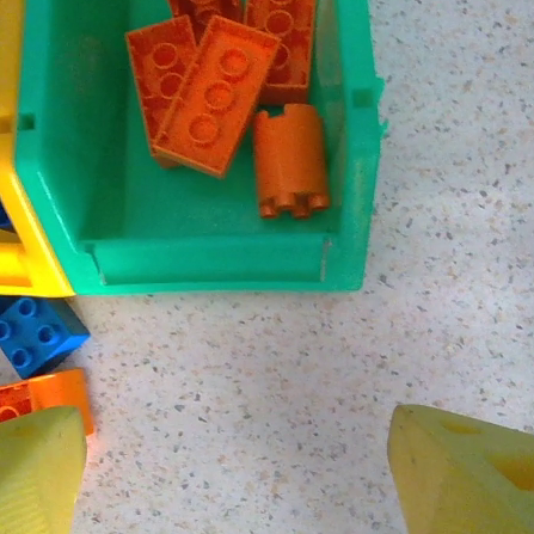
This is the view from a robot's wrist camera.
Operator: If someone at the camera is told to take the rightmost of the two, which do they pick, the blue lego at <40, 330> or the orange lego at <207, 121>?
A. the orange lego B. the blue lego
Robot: A
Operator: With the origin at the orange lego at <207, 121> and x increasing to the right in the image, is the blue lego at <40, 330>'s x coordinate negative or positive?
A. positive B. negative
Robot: B
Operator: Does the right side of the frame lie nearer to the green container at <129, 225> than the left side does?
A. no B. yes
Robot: A
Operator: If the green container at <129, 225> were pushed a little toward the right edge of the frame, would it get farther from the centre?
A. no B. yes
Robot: A
